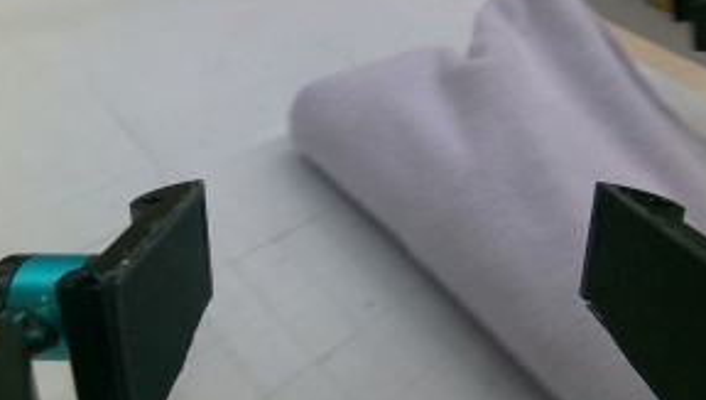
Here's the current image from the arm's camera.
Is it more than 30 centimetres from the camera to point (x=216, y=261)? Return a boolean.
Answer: false
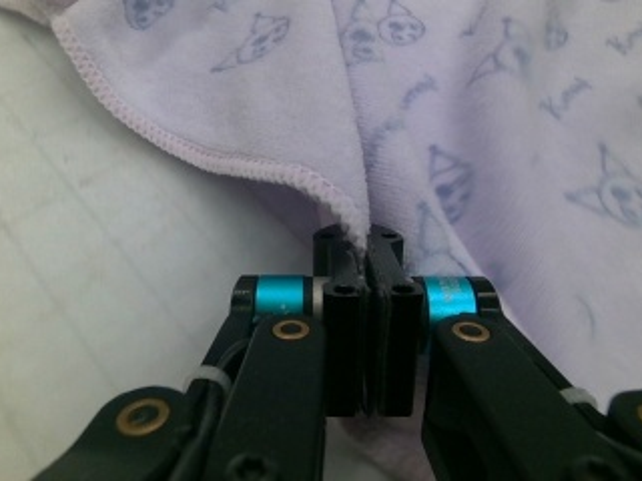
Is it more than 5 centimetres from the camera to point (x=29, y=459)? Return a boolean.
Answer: true
